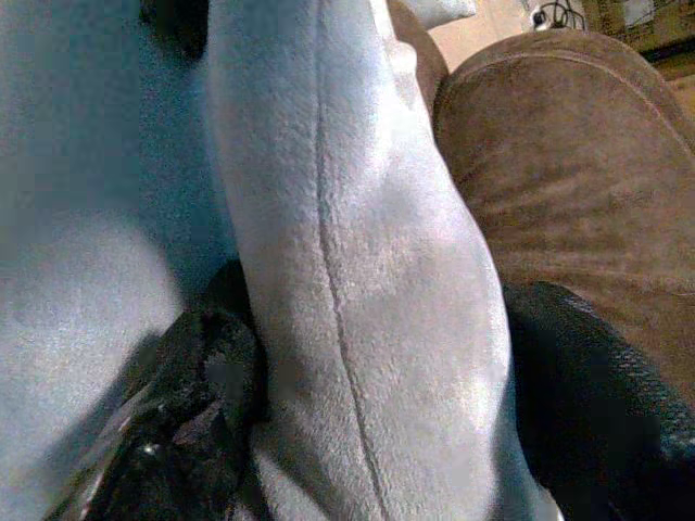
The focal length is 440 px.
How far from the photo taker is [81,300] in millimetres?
81

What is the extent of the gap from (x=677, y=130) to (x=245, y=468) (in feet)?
2.095

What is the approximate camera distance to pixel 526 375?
72 millimetres

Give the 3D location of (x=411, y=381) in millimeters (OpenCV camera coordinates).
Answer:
(9, 18, 65)

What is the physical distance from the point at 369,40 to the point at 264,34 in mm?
16

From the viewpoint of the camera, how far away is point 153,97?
3.70 inches

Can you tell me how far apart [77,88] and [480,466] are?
4.02 inches

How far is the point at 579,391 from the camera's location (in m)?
0.063

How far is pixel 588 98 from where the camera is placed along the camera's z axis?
52.6cm

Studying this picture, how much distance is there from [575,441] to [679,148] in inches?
23.75

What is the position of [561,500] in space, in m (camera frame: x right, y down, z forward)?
(0.032, 0.037, 0.066)

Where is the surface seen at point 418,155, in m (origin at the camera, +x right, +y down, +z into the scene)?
(0.012, -0.017, 0.074)

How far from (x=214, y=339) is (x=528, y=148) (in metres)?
0.581

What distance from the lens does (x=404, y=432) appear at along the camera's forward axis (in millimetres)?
65

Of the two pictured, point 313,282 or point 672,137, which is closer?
point 313,282

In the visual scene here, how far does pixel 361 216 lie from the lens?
0.213ft

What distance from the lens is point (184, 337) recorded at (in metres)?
0.070

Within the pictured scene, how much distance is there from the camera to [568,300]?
0.076 meters

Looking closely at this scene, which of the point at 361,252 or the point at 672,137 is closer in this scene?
the point at 361,252

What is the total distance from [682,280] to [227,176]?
605mm

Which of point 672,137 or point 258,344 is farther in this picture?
point 672,137
